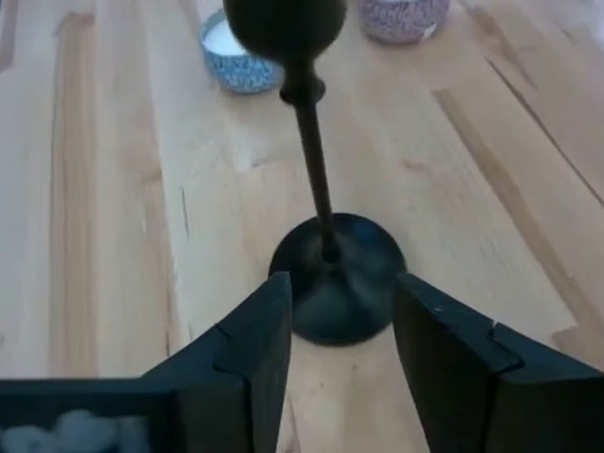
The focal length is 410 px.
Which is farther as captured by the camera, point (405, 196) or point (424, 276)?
point (405, 196)

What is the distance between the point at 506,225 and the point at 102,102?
28.2 centimetres

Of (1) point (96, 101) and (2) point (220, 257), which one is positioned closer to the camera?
(2) point (220, 257)

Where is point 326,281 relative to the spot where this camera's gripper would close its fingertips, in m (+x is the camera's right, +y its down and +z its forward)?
(-0.002, 0.007, 0.080)

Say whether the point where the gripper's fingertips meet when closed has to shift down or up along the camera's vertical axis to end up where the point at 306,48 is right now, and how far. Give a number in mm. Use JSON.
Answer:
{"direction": "up", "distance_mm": 54}

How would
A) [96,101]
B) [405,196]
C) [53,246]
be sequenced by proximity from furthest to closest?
[96,101] > [53,246] > [405,196]

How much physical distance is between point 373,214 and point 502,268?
6.9 cm

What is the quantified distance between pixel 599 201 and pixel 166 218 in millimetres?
232

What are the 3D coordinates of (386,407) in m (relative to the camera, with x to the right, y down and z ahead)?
(0.036, 0.077, 0.173)

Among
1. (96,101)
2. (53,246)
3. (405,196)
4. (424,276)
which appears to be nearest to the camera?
(424,276)

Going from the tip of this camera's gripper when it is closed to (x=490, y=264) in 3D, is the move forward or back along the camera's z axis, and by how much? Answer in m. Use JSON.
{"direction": "forward", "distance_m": 0.086}

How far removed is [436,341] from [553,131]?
0.661 ft

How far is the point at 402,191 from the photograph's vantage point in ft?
0.733

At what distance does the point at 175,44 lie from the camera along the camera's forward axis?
321 mm

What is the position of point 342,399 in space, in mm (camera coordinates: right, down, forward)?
(18, 75, 177)

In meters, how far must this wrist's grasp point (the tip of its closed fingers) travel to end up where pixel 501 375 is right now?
0.054

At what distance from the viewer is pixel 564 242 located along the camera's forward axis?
19.4 centimetres

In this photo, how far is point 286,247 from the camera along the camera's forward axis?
8.19 inches

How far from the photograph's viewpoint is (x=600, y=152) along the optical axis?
0.702 ft

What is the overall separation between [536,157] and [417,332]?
178 mm

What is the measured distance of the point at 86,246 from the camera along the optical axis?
24.1 centimetres

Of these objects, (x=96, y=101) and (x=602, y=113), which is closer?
(x=602, y=113)

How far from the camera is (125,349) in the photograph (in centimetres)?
20.6

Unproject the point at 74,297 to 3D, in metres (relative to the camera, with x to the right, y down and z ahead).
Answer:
(-0.124, 0.039, 0.225)

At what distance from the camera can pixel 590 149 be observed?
0.708 feet

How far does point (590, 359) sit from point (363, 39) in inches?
9.32

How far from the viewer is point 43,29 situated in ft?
1.191
